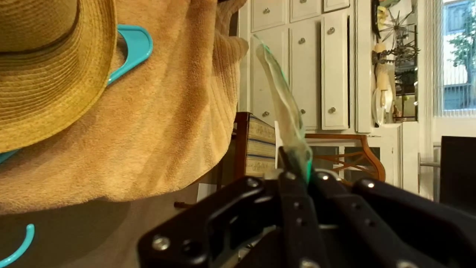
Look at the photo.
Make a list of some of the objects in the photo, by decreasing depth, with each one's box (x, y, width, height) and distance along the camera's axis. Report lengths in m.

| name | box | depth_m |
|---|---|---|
| white cabinet | [250, 28, 39, 97] | 1.750 |
| metal starburst decoration | [380, 9, 35, 39] | 1.654 |
| white cabinet | [289, 19, 32, 110] | 1.639 |
| white cabinet | [321, 10, 28, 120] | 1.505 |
| black monitor | [440, 136, 36, 79] | 1.423 |
| wooden chair | [305, 134, 80, 48] | 1.397 |
| orange towel | [0, 0, 248, 214] | 0.421 |
| turquoise plastic hanger | [0, 24, 153, 140] | 0.361 |
| turquoise plastic hanger | [0, 224, 35, 44] | 0.283 |
| straw hat | [0, 0, 117, 153] | 0.238 |

